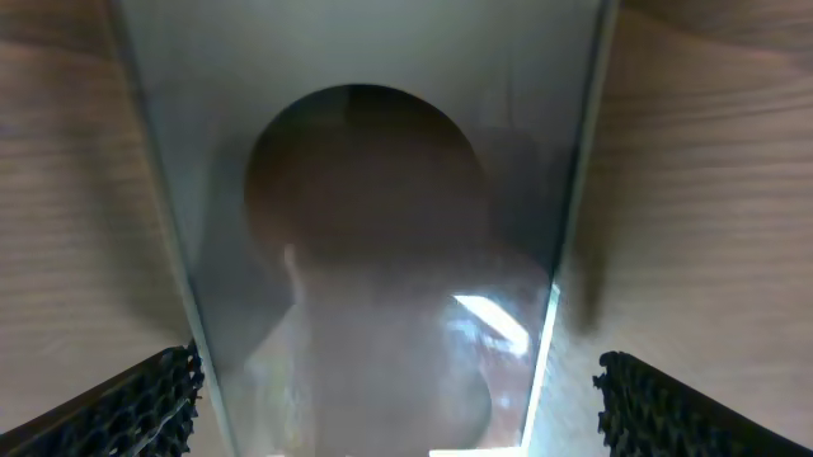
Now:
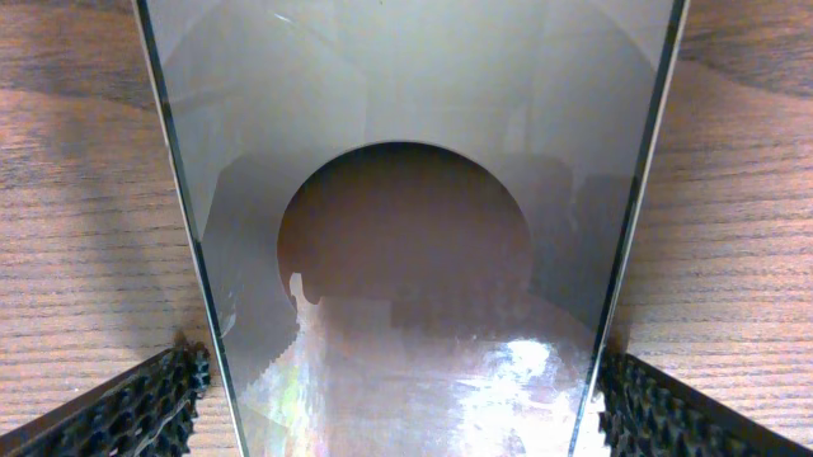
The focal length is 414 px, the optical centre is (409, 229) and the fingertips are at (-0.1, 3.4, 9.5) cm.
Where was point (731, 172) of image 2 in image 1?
[674, 119]
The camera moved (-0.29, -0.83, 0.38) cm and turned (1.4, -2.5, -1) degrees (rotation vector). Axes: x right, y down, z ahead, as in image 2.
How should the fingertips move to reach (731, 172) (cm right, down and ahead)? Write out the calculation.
In image 1: (674, 119)
Lens distortion: small
Without the rotation = (674, 119) rotated by (-1.4, 2.5, 1) degrees = (700, 132)
Parallax in y = 132 − 172 = -40 px
Pixels from centre = 132 − 229 = -97 px
Depth = (focal length × move down − pixels from centre × move ahead) / parallax = (414 × (-0.83) − (-97) × 0.38) / (-40) = (-343.62 − (-36.86)) / (-40) = -306.76 / (-40) = 7.7 cm
Right of the camera = (x − centre x) × depth / focal length = (731 − 409) × 7.7 / 414 = 6.0 cm
Down from the camera = (y − centre y) × depth / focal length = (172 − 229) × 7.7 / 414 = -1.1 cm
Offset = (right, down, depth) − fingertips = (6.0, -1.1, 7.7) − (-0.1, 3.4, 9.5) = (6.1, -4.5, -1.8) cm
Between the fingers? no
